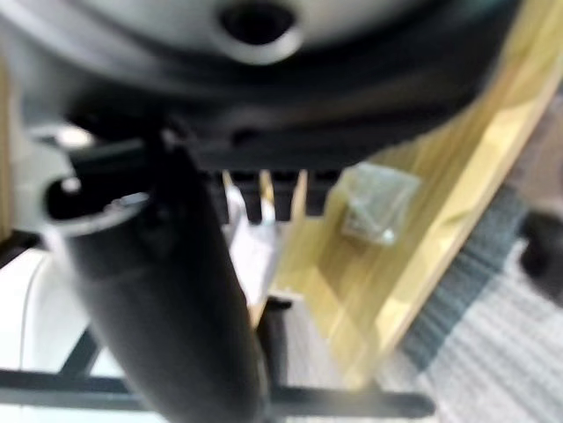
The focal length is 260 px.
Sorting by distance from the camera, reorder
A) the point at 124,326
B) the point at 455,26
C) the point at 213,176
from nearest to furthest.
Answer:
1. the point at 455,26
2. the point at 124,326
3. the point at 213,176

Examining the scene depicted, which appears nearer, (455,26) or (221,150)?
(455,26)

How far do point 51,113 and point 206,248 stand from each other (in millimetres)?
40

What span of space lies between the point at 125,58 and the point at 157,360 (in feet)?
0.220

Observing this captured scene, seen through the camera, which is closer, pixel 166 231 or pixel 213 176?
pixel 166 231

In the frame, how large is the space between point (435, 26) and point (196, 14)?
37 millimetres

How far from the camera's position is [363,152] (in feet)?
0.211

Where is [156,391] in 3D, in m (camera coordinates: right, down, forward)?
(-0.035, 0.048, 0.074)

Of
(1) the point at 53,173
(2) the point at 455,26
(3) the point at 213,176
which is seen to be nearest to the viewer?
(2) the point at 455,26

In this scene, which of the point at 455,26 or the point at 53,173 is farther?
the point at 53,173

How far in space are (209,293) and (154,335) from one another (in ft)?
0.051

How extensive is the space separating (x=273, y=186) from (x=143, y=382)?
0.289 ft

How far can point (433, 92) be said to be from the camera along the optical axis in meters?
0.050

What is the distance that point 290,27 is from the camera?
0.136ft

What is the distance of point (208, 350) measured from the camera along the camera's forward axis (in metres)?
0.072

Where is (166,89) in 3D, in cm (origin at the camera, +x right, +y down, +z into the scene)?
(-2.0, -2.3, 4.7)

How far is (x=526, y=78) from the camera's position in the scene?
9.05 inches

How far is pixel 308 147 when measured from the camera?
6.2 cm

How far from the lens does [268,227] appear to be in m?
0.189

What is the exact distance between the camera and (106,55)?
0.042 m

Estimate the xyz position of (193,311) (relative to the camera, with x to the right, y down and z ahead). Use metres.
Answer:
(-0.022, 0.022, 0.065)

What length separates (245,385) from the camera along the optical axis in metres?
0.088

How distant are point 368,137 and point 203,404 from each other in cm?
8.7
